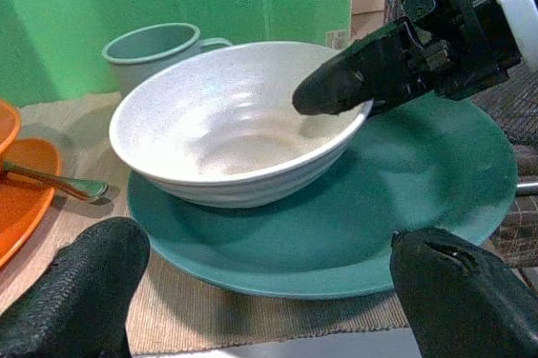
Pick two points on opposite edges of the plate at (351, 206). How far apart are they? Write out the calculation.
Physical size ≈ 19.1 cm
Edges: (163, 256), (515, 164)
Apparent size = √((515 - 163)² + (256 - 164)²) = 364 px
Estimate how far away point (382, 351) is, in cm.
18.8
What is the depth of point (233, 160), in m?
0.275
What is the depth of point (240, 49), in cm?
28.7
